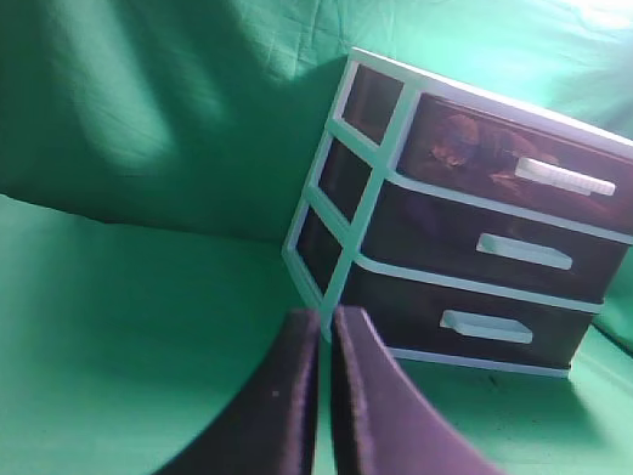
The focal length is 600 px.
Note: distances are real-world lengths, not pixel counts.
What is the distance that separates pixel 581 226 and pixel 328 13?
14.96 inches

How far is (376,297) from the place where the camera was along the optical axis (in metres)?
0.614

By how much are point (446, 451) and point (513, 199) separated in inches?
22.60

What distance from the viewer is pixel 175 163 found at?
0.729 metres

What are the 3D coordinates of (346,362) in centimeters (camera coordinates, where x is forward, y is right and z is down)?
(9.5, 0.5, 2.0)

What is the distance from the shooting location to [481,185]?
59.7 cm

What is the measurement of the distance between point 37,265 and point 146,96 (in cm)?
22.9

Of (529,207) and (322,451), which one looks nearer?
(322,451)

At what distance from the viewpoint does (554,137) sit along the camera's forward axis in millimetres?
599

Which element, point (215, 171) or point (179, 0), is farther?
point (215, 171)

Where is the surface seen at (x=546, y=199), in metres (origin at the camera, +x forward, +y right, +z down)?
(0.624, 0.239, -0.040)

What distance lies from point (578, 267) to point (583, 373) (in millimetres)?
171

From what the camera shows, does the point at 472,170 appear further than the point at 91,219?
No

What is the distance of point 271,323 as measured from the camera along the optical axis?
2.064 ft

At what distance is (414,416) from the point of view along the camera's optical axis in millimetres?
81

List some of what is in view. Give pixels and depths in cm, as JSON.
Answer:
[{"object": "drawer", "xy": [531, 162], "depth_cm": 59.2}, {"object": "white bar handle", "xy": [564, 176], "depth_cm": 60.1}]

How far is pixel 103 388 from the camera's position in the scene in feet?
1.513

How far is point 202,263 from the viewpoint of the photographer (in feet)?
2.300
